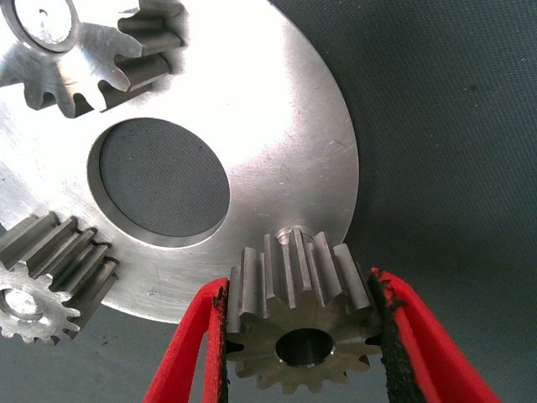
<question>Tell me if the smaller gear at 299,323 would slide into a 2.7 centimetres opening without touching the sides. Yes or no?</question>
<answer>No.</answer>
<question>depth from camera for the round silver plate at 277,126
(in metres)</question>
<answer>0.101 metres.</answer>
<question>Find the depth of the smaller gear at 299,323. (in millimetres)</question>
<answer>80 millimetres.</answer>
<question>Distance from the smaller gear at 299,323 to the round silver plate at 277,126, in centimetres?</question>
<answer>5.8 centimetres.</answer>
